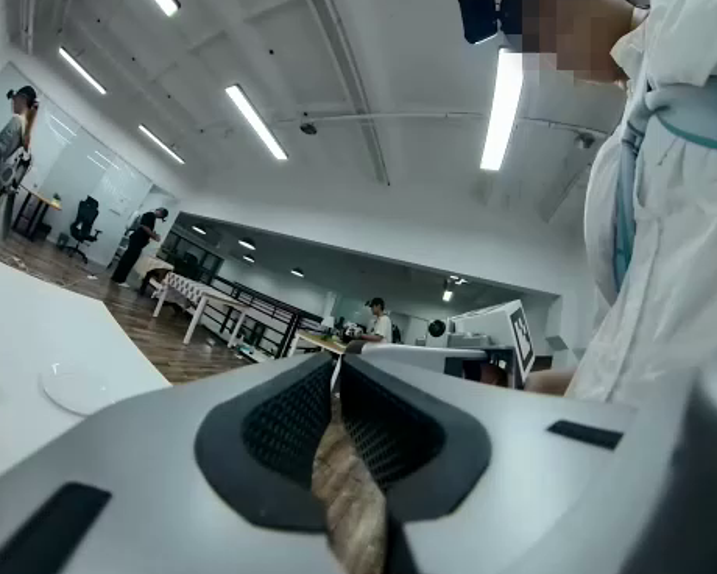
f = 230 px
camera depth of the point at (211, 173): 4.9 m.
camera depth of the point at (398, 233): 3.4 m.
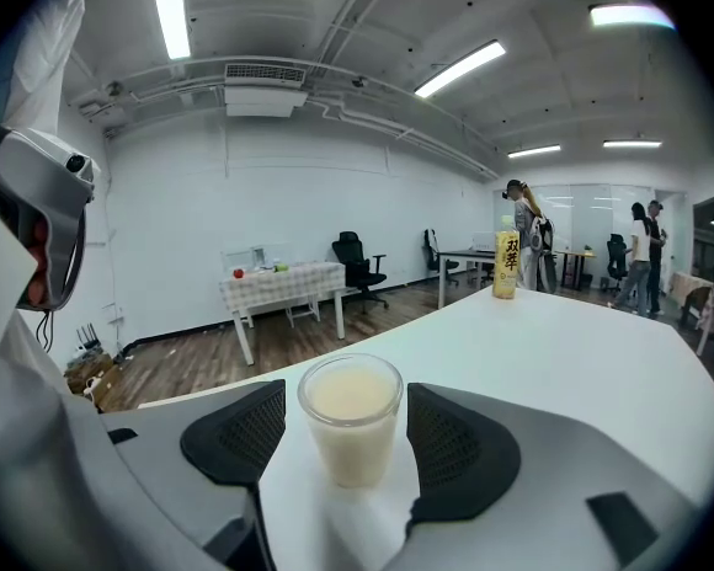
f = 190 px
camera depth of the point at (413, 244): 3.5 m.
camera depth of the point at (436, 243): 3.8 m.
